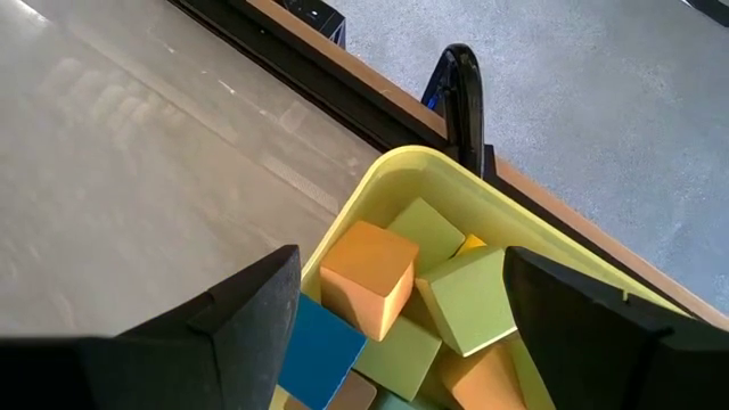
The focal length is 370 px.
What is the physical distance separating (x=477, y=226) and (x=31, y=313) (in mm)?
221

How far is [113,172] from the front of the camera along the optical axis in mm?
198

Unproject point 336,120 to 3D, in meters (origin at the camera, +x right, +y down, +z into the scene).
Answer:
(-0.014, -0.048, 0.206)

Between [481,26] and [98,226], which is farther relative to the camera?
[481,26]

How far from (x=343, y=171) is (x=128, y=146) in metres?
0.118

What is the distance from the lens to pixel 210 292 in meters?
0.077

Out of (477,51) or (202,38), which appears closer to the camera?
(202,38)

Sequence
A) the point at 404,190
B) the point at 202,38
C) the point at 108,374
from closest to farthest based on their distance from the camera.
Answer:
the point at 108,374, the point at 404,190, the point at 202,38

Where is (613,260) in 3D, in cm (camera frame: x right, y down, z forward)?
(12.8, 2.8, 18.8)

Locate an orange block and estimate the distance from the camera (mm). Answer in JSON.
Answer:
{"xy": [367, 277], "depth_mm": 134}

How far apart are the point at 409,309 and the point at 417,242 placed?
0.029 m

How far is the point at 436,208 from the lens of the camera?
0.545 feet

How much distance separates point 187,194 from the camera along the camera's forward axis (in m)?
0.198

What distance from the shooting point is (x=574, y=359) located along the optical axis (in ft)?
0.250

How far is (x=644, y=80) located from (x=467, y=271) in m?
1.393

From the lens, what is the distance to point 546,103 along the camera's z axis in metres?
1.125

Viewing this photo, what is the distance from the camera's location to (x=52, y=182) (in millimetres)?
196

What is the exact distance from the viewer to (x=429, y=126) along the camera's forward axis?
192 mm
